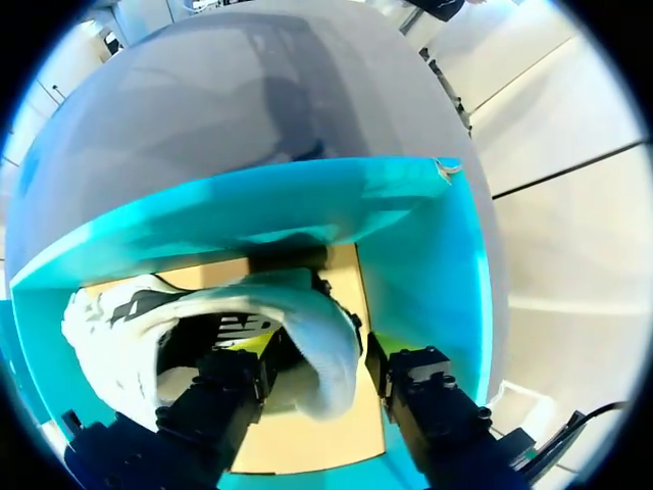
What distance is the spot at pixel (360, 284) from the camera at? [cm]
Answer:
The depth is 19.4 cm.
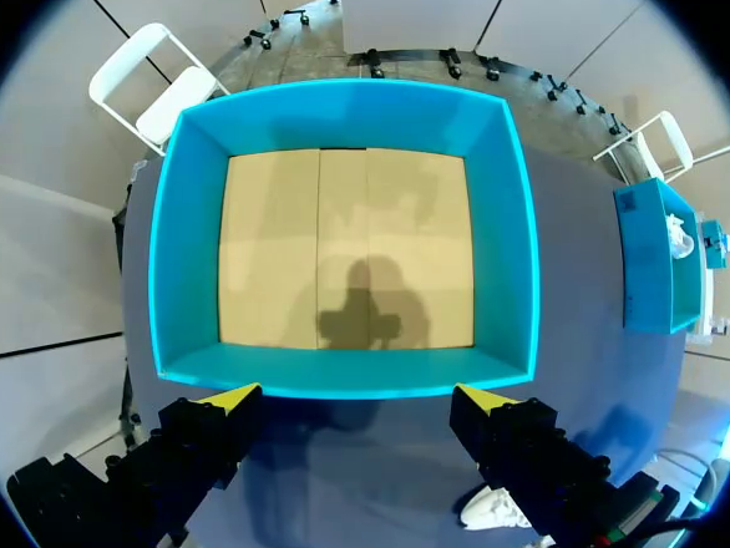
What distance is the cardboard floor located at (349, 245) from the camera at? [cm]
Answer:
The depth is 34.0 cm.
